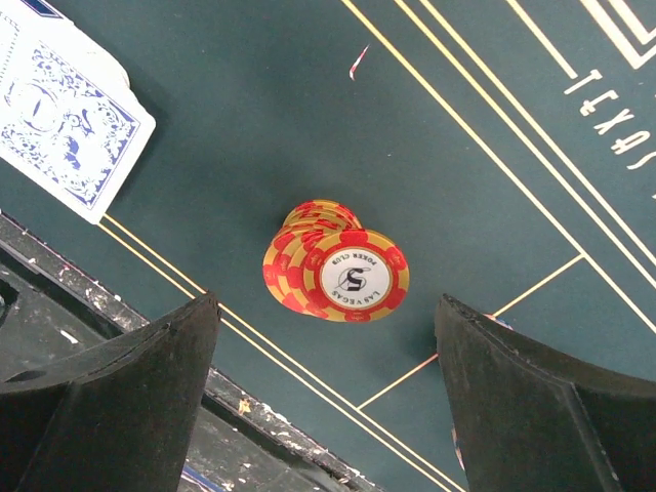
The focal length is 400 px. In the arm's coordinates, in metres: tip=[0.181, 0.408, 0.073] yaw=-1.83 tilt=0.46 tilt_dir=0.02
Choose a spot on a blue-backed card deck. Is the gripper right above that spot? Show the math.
Blue-backed card deck: pixel (76, 130)
Where the gripper would land: (327, 293)
Error right in the image ≈ -0.110 m
Error up in the image ≈ 0.057 m
Image right, in the arm's axes = (cos(yaw), sin(yaw)) = (cos(-1.83), sin(-1.83)) = (-0.256, -0.967)
Image up, in the arm's axes = (-sin(yaw), cos(yaw)) = (0.967, -0.256)
Move = error right * image right + error up * image up = -0.110 * (-0.256, -0.967) + 0.057 * (0.967, -0.256) = (0.083, 0.092) m
Target = tip + move = (0.181, 0.408) + (0.083, 0.092) = (0.264, 0.500) m
Length of the move = sqrt(0.083^2 + 0.092^2) = 0.124 m
Lined up (within 0.02 m)? 0.124 >= 0.02, so no
